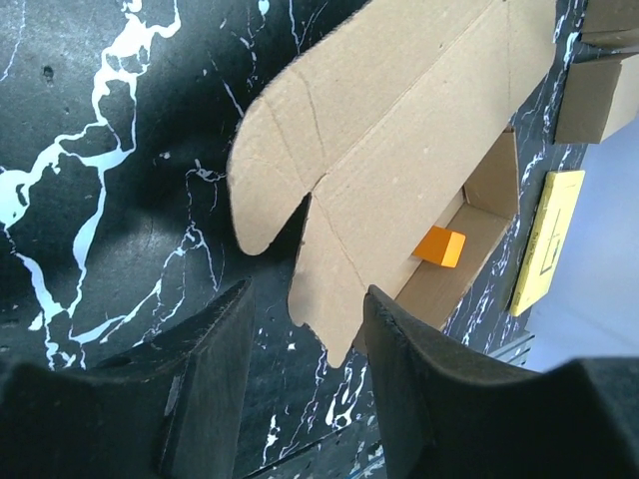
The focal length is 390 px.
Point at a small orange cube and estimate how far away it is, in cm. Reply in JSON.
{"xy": [440, 248], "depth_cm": 31.5}
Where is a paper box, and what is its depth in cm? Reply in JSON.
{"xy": [600, 104], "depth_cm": 45.7}
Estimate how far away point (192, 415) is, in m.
0.073
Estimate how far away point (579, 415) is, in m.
0.034
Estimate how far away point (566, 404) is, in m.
0.035
